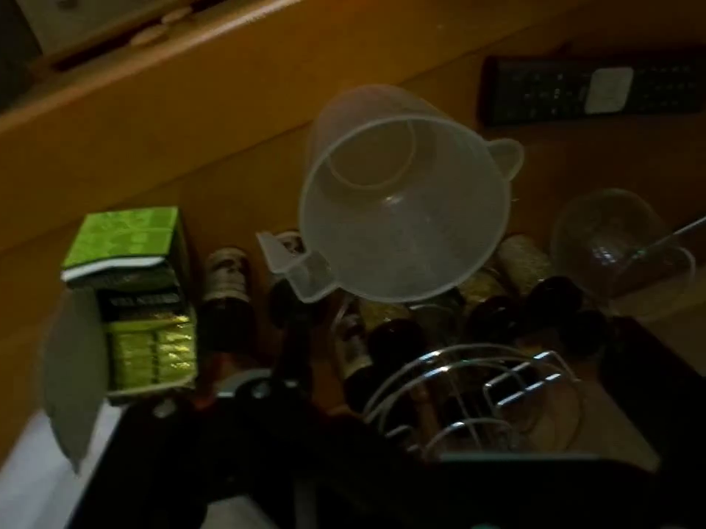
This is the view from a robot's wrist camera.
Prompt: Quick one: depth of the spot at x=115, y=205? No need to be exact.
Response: 42 centimeters

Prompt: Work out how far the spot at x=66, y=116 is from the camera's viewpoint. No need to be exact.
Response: 38 centimeters

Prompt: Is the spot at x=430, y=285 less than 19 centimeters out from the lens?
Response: nope

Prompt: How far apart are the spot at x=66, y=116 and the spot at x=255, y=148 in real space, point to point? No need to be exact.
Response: 13 centimeters

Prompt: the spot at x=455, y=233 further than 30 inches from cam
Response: nope

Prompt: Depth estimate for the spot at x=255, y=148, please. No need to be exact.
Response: 42 centimeters

